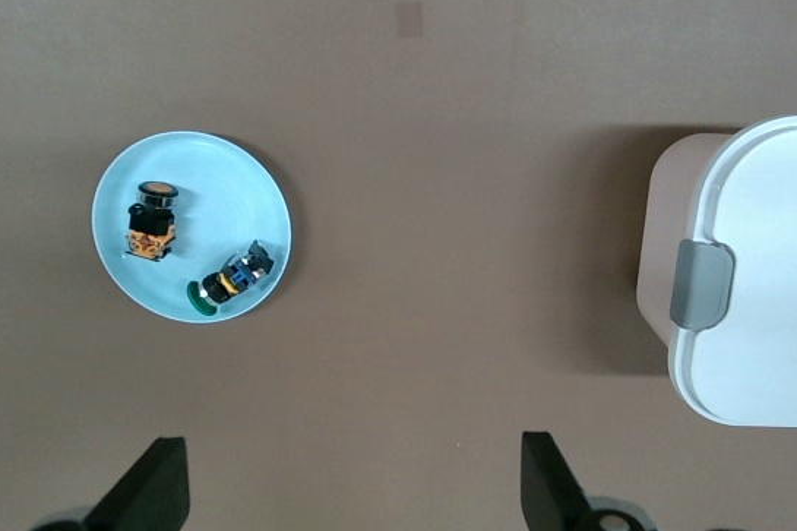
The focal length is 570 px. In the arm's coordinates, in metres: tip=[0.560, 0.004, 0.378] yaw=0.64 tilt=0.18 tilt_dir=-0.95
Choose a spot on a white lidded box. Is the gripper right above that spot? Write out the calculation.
White lidded box: pixel (777, 271)
Spot straight below the gripper: (382, 188)
Error right in the picture ≈ 0.283 m
Error up in the picture ≈ -0.036 m
Picture right, in the arm's axes = (cos(yaw), sin(yaw)) = (cos(0.64), sin(0.64)) = (0.802, 0.597)
Picture up, in the arm's axes = (-sin(yaw), cos(yaw)) = (-0.597, 0.802)
Move = error right · picture right + error up · picture up = 0.283 · (0.802, 0.597) + (-0.036) · (-0.597, 0.802) = (0.248, 0.140) m
Goal = tip + move = (0.560, 0.004) + (0.248, 0.140) = (0.808, 0.144) m
Length of the move = √(0.248² + 0.140²) = 0.285 m
Lined up (within 0.02 m)? 0.285 ≥ 0.02, so no
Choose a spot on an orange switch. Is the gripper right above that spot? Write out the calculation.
Orange switch: pixel (149, 227)
Spot straight below the gripper: (382, 188)
Error right in the picture ≈ -0.212 m
Error up in the picture ≈ -0.023 m
Picture right, in the arm's axes = (cos(yaw), sin(yaw)) = (cos(0.64), sin(0.64)) = (0.802, 0.597)
Picture up, in the arm's axes = (-sin(yaw), cos(yaw)) = (-0.597, 0.802)
Move = error right · picture right + error up · picture up = -0.212 · (0.802, 0.597) + (-0.023) · (-0.597, 0.802) = (-0.156, -0.145) m
Goal = tip + move = (0.560, 0.004) + (-0.156, -0.145) = (0.404, -0.141) m
Length of the move = √((-0.156)² + (-0.145)²) = 0.213 m
Lined up (within 0.02 m)? 0.213 ≥ 0.02, so no
